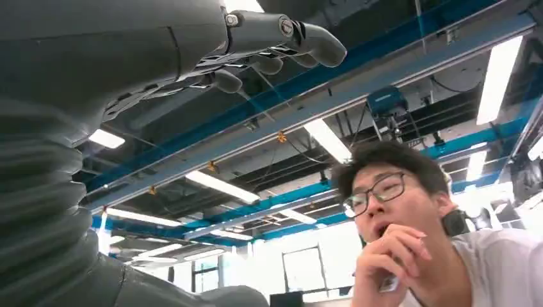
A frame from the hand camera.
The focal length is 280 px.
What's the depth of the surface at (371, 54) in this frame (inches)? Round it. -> 86
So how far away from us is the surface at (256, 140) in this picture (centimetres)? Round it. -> 283
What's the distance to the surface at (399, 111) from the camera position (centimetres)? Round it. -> 209
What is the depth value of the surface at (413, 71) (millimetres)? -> 2224
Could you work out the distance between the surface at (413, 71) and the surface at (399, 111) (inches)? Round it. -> 16
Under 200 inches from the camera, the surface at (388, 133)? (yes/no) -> Yes.
